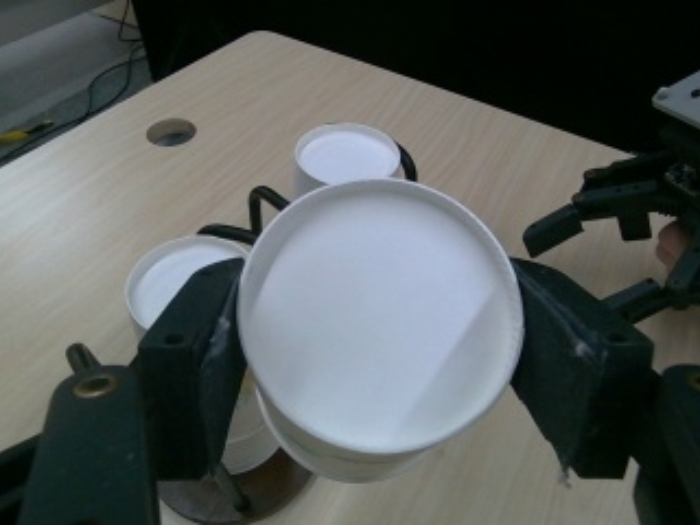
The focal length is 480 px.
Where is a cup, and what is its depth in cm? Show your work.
Pixel: (346, 152)
Edge pixels: (295, 162), (399, 146)
Size in the image = √((399 − 295)² + (162 − 146)²) = 105 px
True size ≈ 5.4 cm
Distance = focal length × true size / size in the image = 480 × 5.4 / 105 = 24.7 cm
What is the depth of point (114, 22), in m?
1.867
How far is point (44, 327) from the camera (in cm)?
32.8
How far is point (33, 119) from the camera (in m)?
1.607
